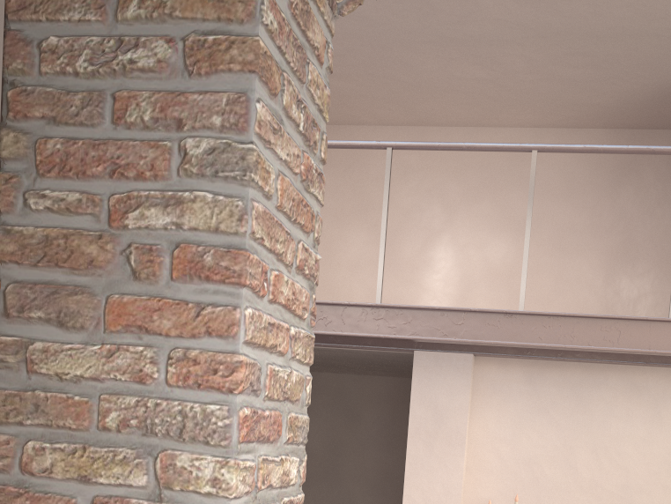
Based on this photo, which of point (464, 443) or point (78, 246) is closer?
point (78, 246)

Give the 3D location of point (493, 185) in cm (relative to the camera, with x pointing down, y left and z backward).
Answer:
(-58, -143, -760)

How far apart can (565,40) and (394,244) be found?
7.72 ft

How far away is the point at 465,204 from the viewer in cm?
762

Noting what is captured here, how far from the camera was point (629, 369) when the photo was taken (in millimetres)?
5219

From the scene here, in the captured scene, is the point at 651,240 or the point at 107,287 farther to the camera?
the point at 651,240

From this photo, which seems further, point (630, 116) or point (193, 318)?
point (630, 116)

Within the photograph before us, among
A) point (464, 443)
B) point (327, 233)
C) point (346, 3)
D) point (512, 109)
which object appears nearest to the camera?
point (346, 3)

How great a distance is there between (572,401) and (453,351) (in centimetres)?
89

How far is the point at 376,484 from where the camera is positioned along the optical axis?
7809 mm

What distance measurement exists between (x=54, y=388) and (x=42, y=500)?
0.18 m

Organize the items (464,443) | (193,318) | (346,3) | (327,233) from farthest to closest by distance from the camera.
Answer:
(327,233) → (464,443) → (346,3) → (193,318)

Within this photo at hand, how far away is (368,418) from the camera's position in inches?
314

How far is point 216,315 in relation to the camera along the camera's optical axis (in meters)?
1.25

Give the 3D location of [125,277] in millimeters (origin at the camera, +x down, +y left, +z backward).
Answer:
(43, 325, -1313)

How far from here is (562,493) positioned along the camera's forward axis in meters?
5.13

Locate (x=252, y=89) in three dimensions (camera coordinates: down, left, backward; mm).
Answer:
(-229, 120, -1325)

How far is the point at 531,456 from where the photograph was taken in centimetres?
524

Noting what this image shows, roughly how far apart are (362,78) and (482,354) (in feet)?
8.81

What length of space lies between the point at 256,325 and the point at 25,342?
0.37 meters

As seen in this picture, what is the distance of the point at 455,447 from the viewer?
205 inches

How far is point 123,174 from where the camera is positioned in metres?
1.34

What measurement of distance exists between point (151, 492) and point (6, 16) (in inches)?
30.4
